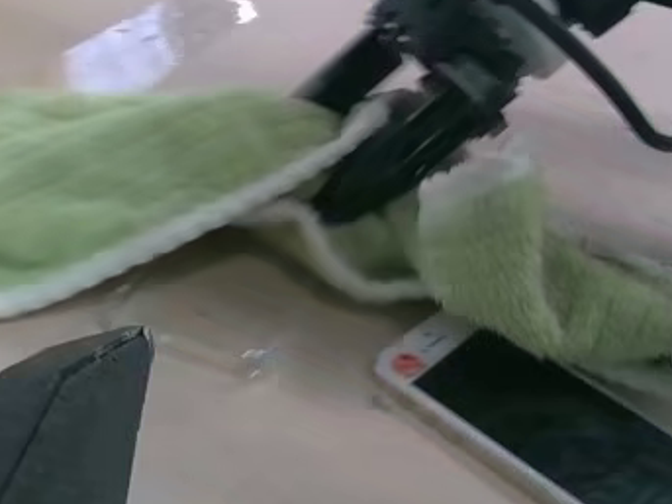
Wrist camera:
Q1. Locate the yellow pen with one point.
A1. Not visible.

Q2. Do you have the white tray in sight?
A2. No.

